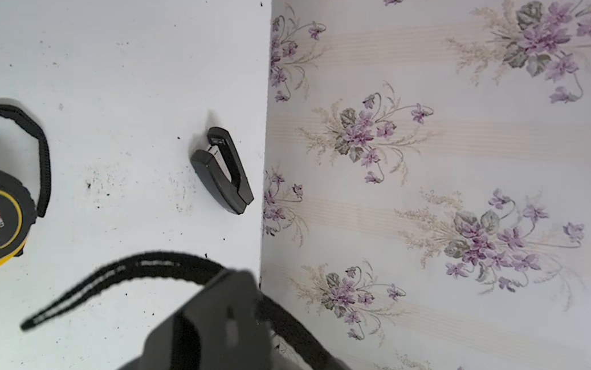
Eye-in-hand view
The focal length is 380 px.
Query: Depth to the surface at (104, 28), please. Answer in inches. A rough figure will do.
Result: 12 in
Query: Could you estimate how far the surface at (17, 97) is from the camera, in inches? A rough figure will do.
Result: 10 in
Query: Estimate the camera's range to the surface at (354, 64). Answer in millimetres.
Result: 571 mm
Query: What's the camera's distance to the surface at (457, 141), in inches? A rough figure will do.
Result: 21 in
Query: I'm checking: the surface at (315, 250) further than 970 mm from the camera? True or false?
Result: False
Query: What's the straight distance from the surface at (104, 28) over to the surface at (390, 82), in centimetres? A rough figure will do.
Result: 37 cm
